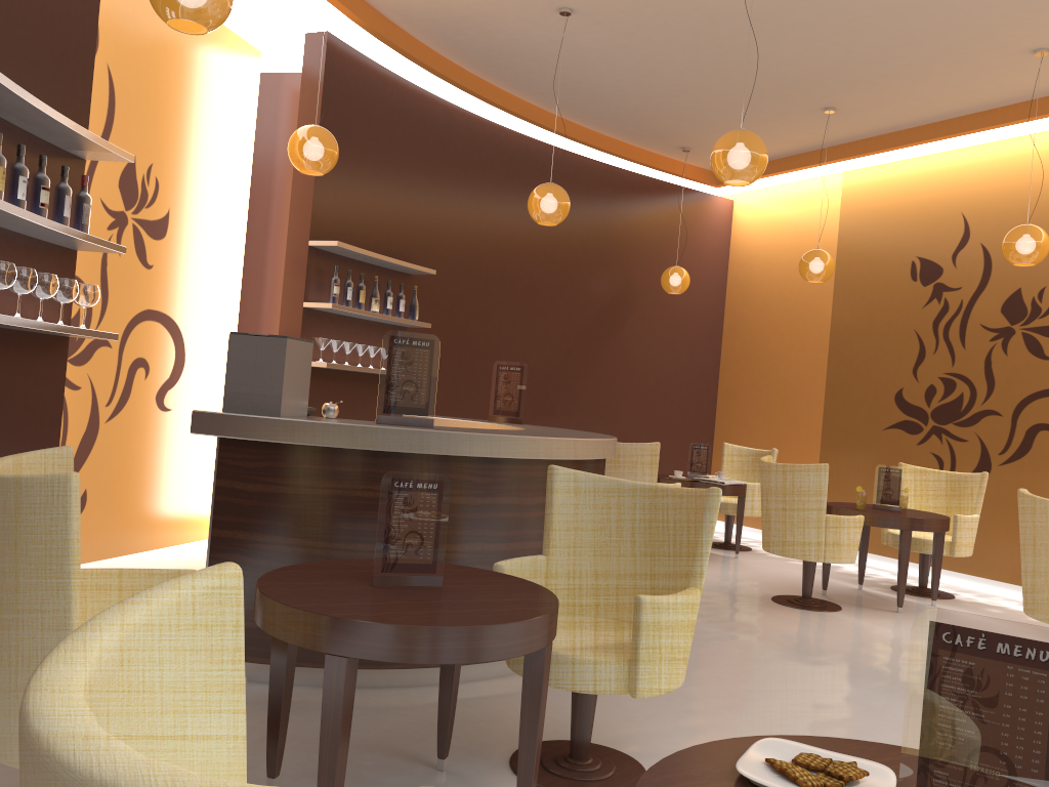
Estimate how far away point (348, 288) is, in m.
6.758
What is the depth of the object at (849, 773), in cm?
144.9
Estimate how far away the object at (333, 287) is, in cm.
663.9
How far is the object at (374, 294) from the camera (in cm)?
710.5
